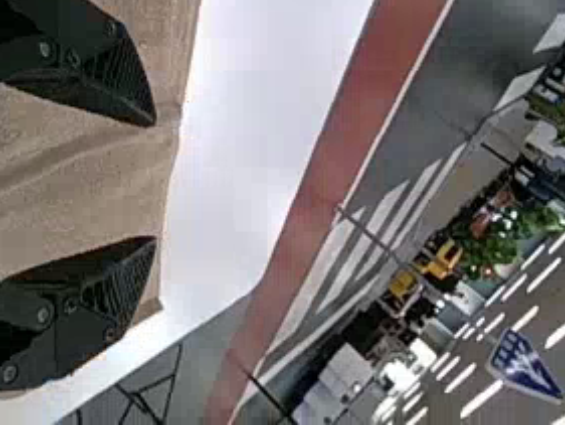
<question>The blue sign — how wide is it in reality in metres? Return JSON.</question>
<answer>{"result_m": 0.42}</answer>
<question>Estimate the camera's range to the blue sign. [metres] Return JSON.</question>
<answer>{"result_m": 2.77}</answer>
